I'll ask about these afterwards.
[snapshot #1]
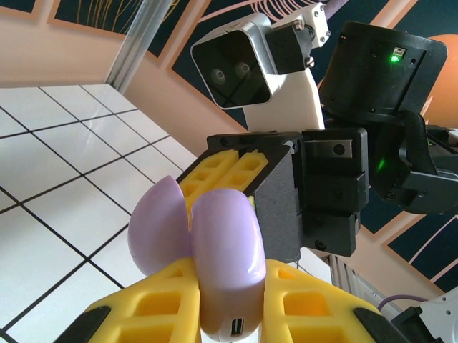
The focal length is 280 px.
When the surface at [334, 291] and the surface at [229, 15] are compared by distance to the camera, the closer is the surface at [334, 291].
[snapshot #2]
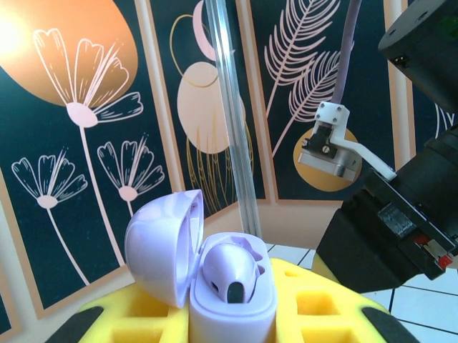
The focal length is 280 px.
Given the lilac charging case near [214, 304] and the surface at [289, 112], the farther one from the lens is the surface at [289, 112].
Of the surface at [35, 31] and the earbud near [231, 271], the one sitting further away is the surface at [35, 31].
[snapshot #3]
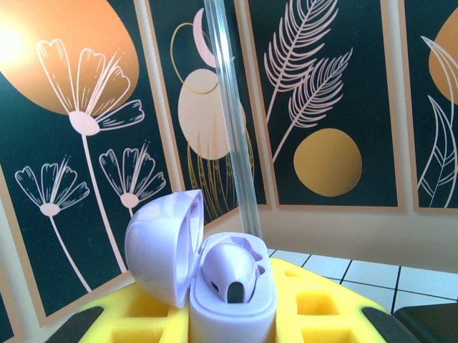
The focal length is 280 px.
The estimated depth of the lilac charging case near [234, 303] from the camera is 6.2 centimetres.
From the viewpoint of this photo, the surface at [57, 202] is 46.7 centimetres away.
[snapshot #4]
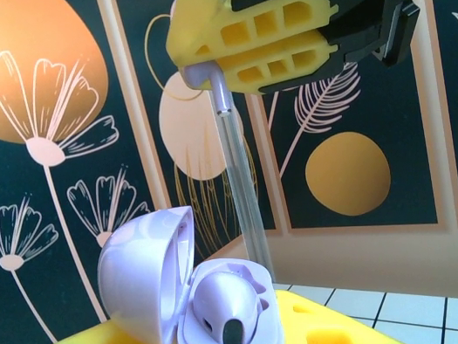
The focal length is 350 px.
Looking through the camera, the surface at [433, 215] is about 65.7 centimetres away.
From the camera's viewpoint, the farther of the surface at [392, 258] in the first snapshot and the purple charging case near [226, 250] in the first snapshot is the surface at [392, 258] in the first snapshot.
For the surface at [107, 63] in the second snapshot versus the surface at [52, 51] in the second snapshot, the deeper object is the surface at [107, 63] in the second snapshot.
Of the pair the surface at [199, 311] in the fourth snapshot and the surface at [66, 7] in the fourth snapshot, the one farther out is the surface at [66, 7] in the fourth snapshot.
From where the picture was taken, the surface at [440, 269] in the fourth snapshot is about 66.6 centimetres away.
